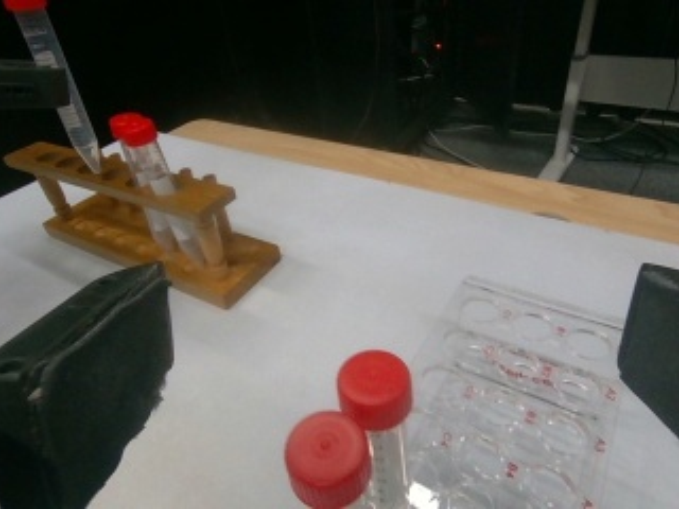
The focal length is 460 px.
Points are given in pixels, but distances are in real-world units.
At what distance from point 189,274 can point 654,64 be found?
1588 mm

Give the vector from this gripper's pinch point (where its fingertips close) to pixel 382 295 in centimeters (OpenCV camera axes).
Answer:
(2.1, 2.4, 22.4)

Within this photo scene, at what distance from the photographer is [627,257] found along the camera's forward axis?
33.9cm

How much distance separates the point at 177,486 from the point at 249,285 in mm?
153

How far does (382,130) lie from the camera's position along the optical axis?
1.666m

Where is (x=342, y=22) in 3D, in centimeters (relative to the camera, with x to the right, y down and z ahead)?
(1.1, -73.1, 144.4)

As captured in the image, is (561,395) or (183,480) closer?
(561,395)

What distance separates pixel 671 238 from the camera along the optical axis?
0.380 metres

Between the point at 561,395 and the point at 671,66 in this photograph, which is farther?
the point at 671,66

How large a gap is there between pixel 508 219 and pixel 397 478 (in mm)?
299

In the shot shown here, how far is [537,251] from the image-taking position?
357 millimetres

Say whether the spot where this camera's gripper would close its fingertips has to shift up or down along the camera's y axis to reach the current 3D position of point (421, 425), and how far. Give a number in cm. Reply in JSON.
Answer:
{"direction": "down", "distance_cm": 6.0}

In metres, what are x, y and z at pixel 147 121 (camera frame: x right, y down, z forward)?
(-0.122, -0.085, 0.295)

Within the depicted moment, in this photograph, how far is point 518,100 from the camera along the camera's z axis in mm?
2094

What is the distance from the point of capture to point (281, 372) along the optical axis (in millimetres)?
291

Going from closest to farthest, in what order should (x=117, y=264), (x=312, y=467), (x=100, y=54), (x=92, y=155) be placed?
(x=312, y=467) → (x=92, y=155) → (x=117, y=264) → (x=100, y=54)

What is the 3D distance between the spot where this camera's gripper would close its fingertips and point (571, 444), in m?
0.108

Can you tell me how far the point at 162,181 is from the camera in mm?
311

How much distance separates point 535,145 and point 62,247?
70.33 inches

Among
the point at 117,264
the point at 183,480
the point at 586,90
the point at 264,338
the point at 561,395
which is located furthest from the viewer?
the point at 586,90

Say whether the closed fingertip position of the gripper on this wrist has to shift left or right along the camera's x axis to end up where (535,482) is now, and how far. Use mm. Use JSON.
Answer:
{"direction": "right", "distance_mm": 56}

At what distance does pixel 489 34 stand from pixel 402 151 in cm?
51.3

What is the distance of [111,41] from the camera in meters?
1.329

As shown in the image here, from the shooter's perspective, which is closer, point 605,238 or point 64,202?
point 605,238

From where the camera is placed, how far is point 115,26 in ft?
4.371

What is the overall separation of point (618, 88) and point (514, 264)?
4.755 ft

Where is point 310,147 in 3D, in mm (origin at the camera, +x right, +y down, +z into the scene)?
(-37, -139, 599)
